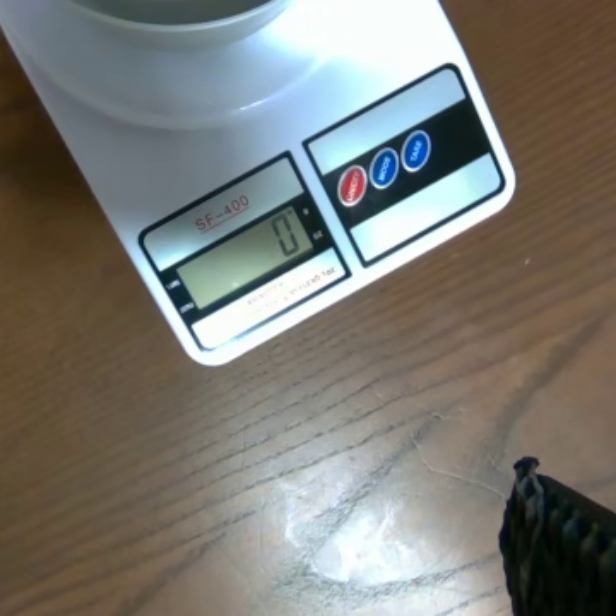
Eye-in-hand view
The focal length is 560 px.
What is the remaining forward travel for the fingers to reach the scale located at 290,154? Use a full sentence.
Along the gripper's pointing direction, the scale located at 290,154 lies ahead of the fingertips by 5.8 inches.

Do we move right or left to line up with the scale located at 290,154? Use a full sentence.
To line up with the scale located at 290,154, the gripper must shift right.

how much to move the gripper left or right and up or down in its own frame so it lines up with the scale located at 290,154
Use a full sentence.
The in-plane displacement from the gripper axis to the scale located at 290,154 amounts to 0.7 inches right and 1.2 inches up.

